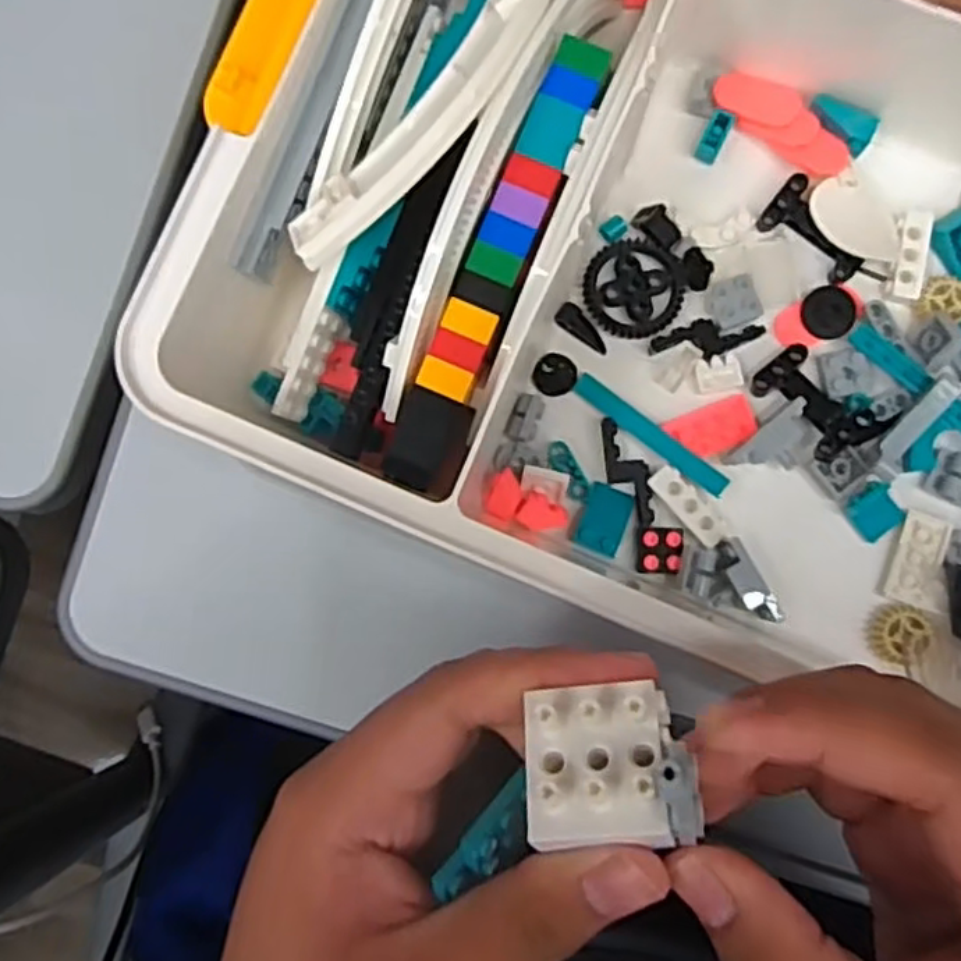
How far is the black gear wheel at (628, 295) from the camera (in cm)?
32.0
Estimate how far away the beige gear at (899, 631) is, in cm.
30.6
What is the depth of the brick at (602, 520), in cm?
31.0
